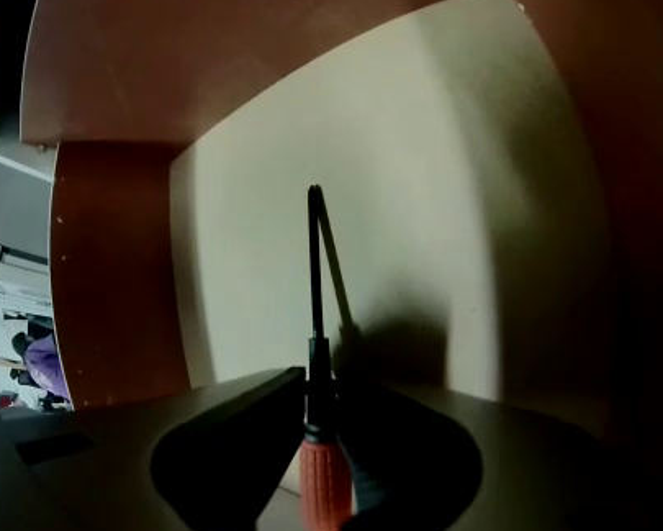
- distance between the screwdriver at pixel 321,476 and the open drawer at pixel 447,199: 13.4cm
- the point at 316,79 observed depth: 10.8cm
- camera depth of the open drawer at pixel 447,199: 8.7cm
